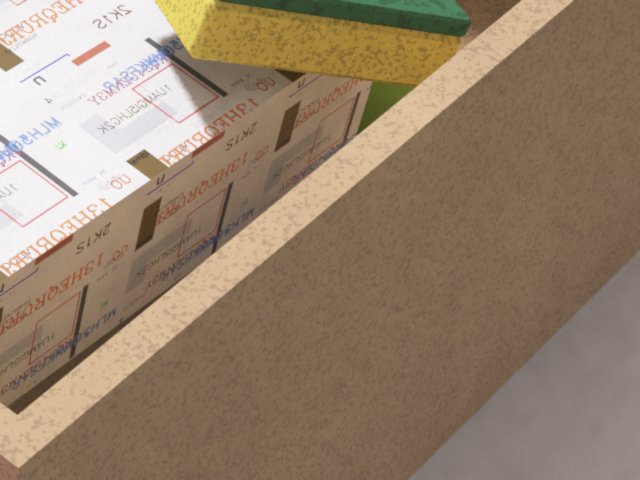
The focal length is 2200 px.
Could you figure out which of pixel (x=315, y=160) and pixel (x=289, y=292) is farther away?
pixel (x=315, y=160)
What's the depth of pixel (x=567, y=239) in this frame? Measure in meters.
0.705 m
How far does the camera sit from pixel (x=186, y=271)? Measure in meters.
0.669 m
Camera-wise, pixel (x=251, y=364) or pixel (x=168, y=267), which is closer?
pixel (x=251, y=364)
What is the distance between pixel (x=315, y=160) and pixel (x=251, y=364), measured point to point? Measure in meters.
0.161 m
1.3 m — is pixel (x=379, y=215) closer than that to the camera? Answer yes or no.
yes
